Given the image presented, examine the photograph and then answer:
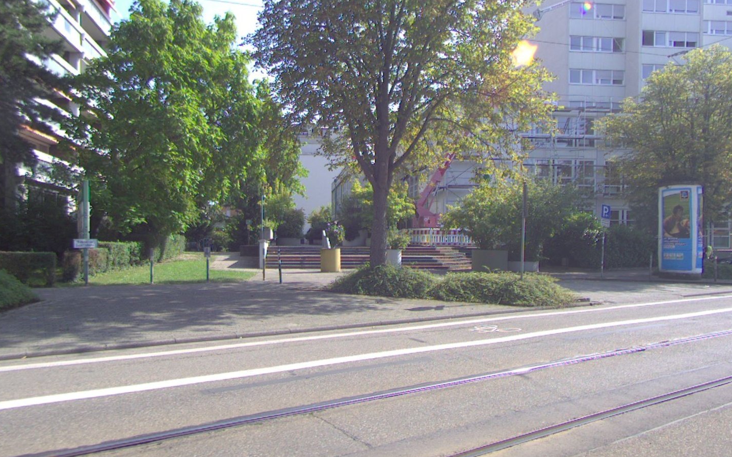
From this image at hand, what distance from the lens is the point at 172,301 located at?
1060 cm

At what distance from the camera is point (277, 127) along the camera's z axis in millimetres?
15164

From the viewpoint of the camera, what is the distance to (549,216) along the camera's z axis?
2394 cm

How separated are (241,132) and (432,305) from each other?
14.2 m

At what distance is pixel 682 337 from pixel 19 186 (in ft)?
69.9

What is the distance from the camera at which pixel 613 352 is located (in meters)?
6.96

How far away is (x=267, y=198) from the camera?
3245 cm

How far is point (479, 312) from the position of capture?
11063 millimetres

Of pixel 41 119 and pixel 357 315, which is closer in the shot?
pixel 357 315

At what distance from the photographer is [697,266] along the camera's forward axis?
24310 millimetres

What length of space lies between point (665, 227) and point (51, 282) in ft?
77.0

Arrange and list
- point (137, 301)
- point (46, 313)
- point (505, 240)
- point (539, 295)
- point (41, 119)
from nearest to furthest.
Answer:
point (46, 313) → point (137, 301) → point (539, 295) → point (41, 119) → point (505, 240)

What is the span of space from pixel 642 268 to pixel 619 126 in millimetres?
6878

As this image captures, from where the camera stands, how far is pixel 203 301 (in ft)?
35.4

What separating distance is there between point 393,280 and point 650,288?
28.5 ft

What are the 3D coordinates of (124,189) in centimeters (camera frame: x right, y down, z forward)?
(-961, -151, 1920)

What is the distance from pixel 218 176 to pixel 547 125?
14.2 meters

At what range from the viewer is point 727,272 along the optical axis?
23833mm

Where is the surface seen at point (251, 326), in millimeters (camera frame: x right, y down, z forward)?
(-1971, 1624, 8444)

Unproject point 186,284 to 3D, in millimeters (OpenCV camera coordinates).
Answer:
(-4854, 1459, 13166)

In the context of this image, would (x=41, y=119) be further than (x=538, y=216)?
No

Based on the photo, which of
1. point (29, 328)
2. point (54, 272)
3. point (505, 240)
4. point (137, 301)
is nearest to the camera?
point (29, 328)

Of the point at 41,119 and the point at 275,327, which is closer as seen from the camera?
the point at 275,327
